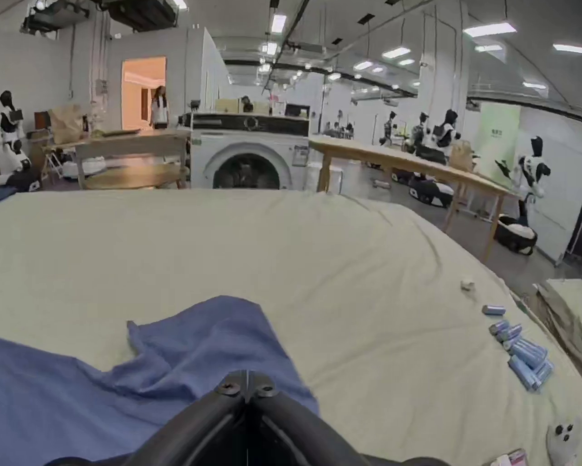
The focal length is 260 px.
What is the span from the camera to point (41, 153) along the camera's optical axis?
274.6cm

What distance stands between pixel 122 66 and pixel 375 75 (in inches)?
272.82

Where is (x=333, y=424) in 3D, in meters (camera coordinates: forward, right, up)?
(0.202, 0.049, -0.180)

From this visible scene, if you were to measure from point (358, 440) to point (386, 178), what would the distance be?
5.212m

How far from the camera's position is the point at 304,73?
22.504 ft

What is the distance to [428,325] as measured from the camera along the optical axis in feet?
1.168

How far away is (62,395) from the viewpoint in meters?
0.149

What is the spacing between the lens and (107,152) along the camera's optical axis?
1.196m

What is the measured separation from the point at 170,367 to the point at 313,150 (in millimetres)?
1228

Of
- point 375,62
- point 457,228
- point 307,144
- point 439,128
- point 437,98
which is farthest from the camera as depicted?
point 375,62

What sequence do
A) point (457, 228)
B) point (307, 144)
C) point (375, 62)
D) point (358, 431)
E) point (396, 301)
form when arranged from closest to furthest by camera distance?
point (358, 431)
point (396, 301)
point (307, 144)
point (457, 228)
point (375, 62)

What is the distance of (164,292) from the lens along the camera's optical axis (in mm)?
335

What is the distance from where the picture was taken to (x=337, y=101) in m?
6.973

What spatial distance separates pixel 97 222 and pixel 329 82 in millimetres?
7883

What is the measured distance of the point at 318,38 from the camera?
658.8 cm

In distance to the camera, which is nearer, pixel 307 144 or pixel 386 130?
pixel 307 144

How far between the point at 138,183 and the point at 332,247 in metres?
1.332

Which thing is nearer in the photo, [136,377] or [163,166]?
[136,377]

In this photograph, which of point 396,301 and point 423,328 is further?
point 396,301

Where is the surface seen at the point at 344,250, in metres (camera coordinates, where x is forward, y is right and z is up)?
(0.539, 0.114, -0.036)

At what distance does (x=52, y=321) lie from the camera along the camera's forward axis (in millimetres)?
225

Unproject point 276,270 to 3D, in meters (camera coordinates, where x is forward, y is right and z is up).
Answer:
(0.431, -0.024, -0.063)

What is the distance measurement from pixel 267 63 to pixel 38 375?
8.438 metres
